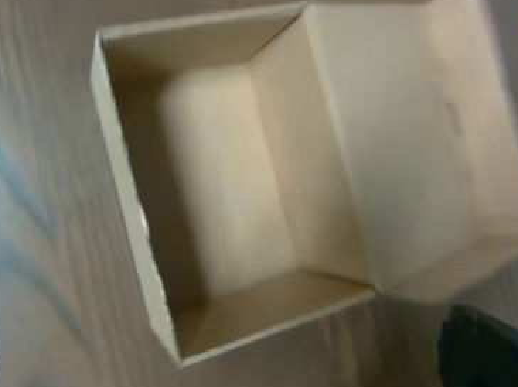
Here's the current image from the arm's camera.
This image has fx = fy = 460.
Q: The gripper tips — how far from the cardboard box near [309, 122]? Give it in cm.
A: 24.5
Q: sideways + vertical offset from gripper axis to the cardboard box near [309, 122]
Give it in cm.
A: right: 6.6, down: 2.8
